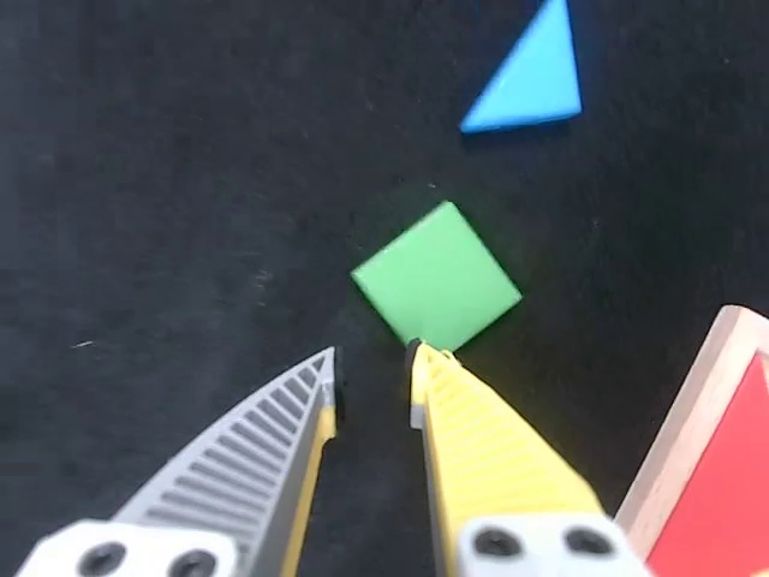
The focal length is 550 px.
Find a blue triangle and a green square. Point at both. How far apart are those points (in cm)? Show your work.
Blue triangle: at (530, 77), depth ≈ 15.5 cm
Green square: at (439, 275), depth ≈ 15.3 cm
Gap in the image plane ≈ 6.2 cm
Depth gap = 15.5 − 15.3 = 0.2 cm
Distance = √(gap in the image plane² + depth gap²) = √(6.2² + 0.2²) = 6.2 cm
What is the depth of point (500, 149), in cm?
16.3
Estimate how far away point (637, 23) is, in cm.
16.5
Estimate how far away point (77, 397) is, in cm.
15.5
